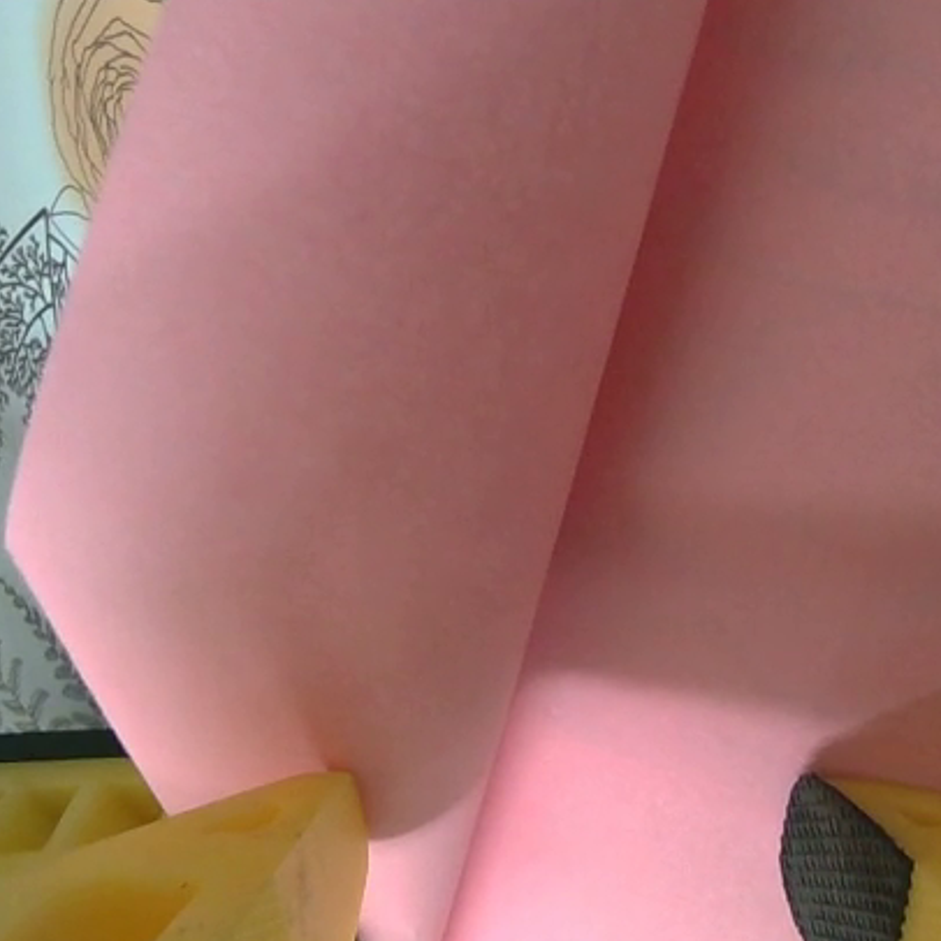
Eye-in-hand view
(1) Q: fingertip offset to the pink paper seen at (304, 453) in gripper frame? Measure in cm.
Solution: 2.5 cm to the left, 4.0 cm up, 0.1 cm forward
